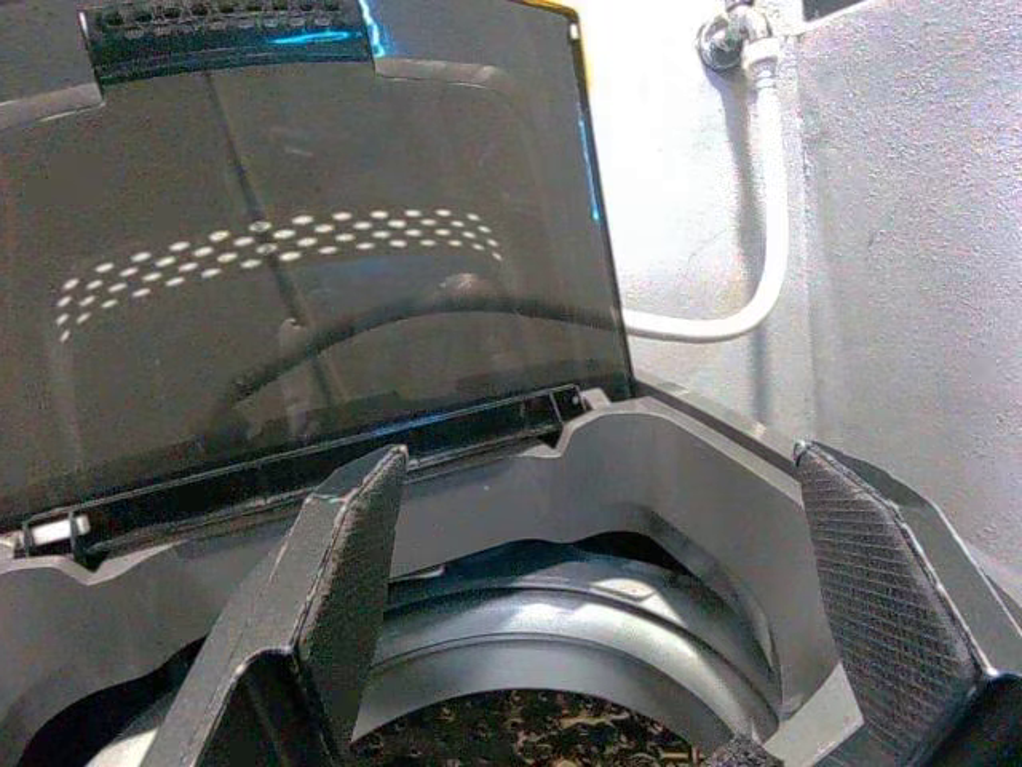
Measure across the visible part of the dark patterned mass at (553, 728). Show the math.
Physical size ≈ 22.3 cm
Edges: (379, 728), (666, 728)
Size in pixels = 666 − 379 = 287 px
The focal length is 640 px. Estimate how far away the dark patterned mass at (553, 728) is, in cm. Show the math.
Distance from the camera = focal length × physical size ÷ size in pixels = 640 × 22.3 ÷ 287 = 49.7 cm
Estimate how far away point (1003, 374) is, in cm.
56.0
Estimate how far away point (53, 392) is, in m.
0.370
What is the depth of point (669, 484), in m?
0.402
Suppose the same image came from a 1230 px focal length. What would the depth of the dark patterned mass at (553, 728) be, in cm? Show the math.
Distance from the camera = focal length × physical size ÷ size in pixels = 1230 × 22.3 ÷ 287 = 95.6 cm
